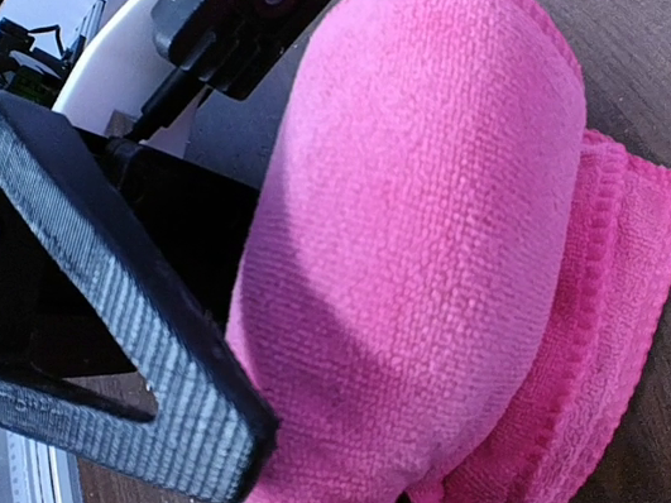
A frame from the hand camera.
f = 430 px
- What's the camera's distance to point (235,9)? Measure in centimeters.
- 9.3 cm
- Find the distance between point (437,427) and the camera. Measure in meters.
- 0.061 m
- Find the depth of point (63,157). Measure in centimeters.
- 6.2 cm
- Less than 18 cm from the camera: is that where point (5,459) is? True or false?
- false
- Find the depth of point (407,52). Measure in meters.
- 0.060 m
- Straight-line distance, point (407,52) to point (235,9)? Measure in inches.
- 2.3 in
